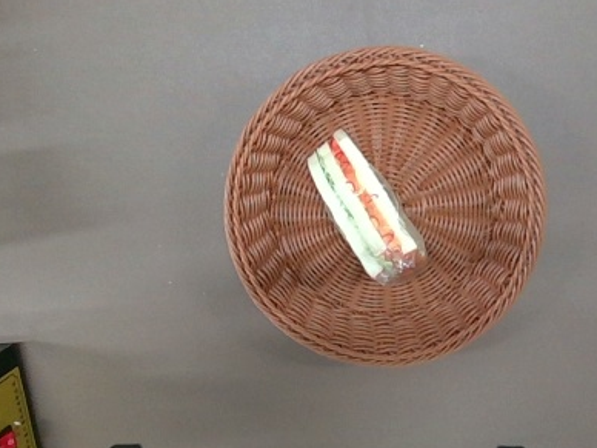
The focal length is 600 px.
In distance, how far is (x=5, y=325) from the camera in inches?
25.93

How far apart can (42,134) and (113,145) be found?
0.069 meters

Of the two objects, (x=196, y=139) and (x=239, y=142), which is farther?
(x=196, y=139)

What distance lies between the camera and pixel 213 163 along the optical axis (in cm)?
60.7

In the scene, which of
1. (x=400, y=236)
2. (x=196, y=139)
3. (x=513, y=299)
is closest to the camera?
(x=400, y=236)

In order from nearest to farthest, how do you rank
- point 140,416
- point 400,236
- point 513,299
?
point 400,236 → point 513,299 → point 140,416

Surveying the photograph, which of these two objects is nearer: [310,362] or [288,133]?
[288,133]

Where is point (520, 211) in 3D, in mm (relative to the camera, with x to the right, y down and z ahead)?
(207, -12, 537)

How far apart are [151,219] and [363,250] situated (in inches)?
9.61

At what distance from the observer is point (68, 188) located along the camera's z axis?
62.7 centimetres

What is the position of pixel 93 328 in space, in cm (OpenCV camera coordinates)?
(-21.4, 11.1, 64.8)

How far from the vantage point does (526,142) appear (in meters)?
0.513

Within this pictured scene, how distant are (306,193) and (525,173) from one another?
0.206 metres

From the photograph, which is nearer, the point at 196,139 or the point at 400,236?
the point at 400,236

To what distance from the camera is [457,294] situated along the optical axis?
1.902ft

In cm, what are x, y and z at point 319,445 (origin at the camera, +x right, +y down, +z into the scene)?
(2.3, 24.4, 64.3)

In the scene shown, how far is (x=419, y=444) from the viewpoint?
2.067ft

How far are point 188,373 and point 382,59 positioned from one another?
0.378m

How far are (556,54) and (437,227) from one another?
198 mm

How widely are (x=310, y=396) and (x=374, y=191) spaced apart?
25.5cm

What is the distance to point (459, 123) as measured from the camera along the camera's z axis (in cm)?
56.1

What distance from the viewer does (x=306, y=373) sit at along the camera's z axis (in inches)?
24.84

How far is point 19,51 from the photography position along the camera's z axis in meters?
0.610
